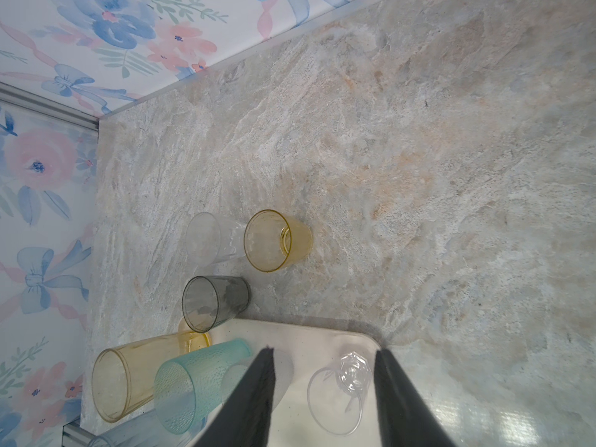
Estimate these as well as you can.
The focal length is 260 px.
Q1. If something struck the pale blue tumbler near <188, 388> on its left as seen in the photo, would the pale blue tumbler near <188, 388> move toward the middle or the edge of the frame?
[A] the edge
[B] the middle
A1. B

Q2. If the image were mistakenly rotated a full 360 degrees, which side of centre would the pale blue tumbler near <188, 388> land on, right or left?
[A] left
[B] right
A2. A

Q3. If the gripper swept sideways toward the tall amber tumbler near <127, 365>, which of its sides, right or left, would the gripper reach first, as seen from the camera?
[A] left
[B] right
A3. B

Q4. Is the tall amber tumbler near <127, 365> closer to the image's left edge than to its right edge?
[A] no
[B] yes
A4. B

